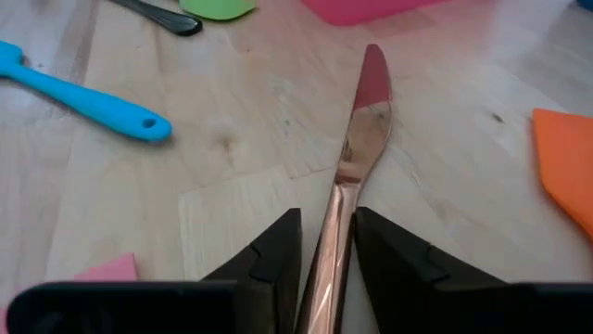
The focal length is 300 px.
If the copper-coloured knife at <369, 126> were picked up and set down at the orange spatula at <562, 130>, it would have traveled across the image to the right.
The blue spatula at <118, 114>, as compared with the copper-coloured knife at <369, 126>, is found further to the left in the image.
